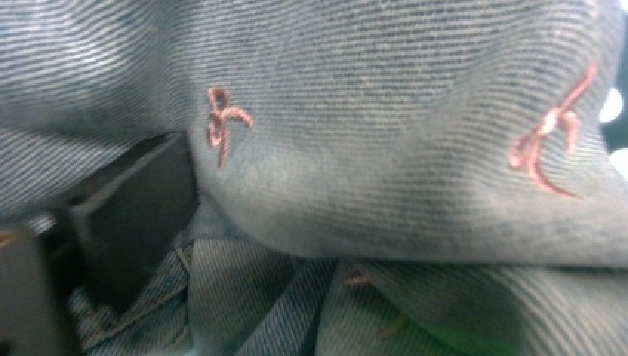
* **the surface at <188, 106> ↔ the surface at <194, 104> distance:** 0.2 cm
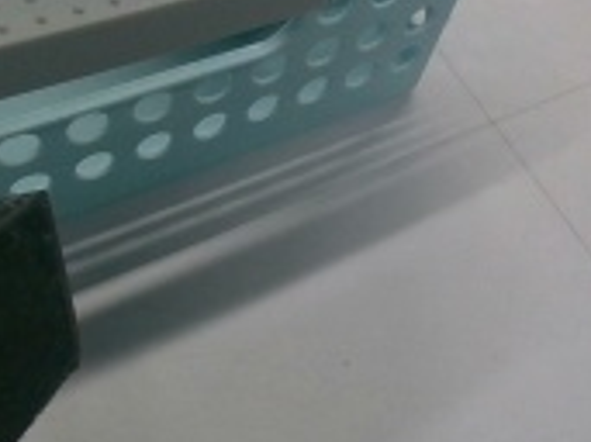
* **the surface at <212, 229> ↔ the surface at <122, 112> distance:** 4.5 cm
